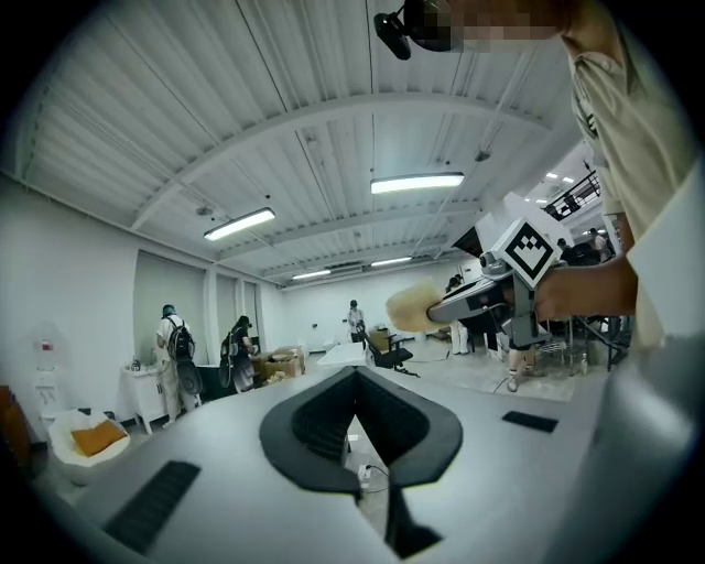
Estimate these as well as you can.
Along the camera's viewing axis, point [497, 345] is 2.2 m out.
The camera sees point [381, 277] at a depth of 4.9 m.
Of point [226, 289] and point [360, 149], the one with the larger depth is point [226, 289].
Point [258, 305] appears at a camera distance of 4.6 m.
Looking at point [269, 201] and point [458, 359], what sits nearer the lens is point [269, 201].
